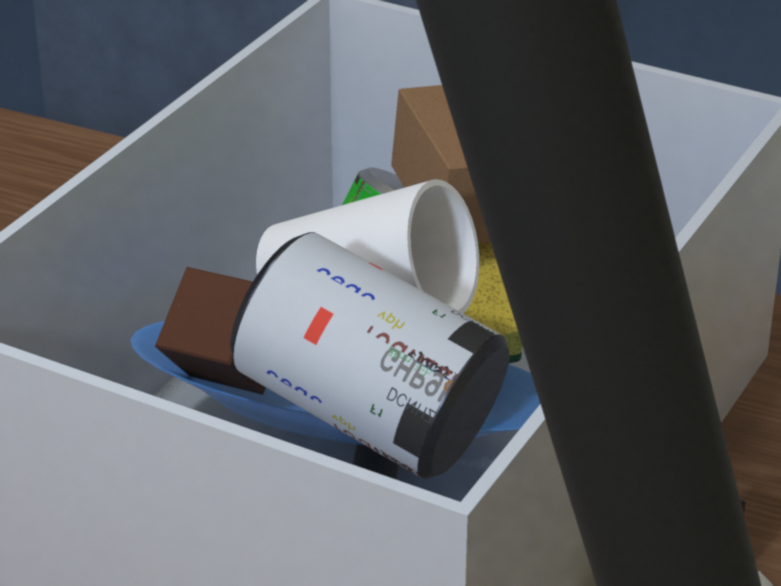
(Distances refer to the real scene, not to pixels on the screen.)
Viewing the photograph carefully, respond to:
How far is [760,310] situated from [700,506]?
0.53 meters

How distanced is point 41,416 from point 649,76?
0.42 m

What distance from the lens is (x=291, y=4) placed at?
2506 millimetres

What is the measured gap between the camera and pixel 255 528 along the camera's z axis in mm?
906

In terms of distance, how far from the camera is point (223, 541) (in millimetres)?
921

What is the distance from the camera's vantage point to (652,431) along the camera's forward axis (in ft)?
2.10

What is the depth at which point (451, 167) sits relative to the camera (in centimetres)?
106.8

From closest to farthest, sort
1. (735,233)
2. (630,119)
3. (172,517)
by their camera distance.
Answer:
(630,119)
(172,517)
(735,233)

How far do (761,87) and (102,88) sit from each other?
106.8 centimetres

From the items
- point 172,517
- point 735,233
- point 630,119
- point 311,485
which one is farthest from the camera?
point 735,233

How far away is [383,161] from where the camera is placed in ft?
4.22

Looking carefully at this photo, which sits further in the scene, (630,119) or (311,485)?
(311,485)

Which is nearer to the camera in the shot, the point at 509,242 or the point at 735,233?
the point at 509,242

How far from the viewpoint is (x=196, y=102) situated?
3.735 ft

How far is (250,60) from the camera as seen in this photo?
3.870 feet

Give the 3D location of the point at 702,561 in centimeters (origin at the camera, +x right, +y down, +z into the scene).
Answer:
(10.1, 8.7, 67.1)

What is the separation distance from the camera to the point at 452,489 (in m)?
1.11

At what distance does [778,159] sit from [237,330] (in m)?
0.35

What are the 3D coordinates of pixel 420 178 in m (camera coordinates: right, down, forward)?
(0.016, -0.062, 1.114)

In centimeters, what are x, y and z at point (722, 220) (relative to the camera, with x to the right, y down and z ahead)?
(17.0, -3.7, 105.6)

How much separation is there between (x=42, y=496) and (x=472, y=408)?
20.8 cm

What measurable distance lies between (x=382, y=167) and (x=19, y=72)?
2043 millimetres

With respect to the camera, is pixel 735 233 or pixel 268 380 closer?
pixel 268 380
